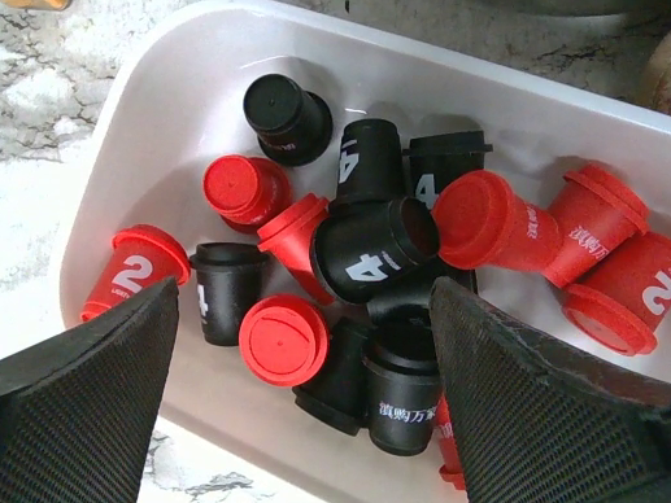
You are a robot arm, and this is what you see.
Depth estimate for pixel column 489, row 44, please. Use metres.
It's 0.233 metres away.
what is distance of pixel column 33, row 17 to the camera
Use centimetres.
Depth: 27.2 centimetres.
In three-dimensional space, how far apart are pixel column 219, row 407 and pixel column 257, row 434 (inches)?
approx 0.8 inches
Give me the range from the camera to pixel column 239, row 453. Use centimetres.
18.3 centimetres from the camera.
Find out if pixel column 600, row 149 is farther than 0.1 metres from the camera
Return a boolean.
True
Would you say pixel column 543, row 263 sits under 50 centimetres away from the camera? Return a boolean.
True
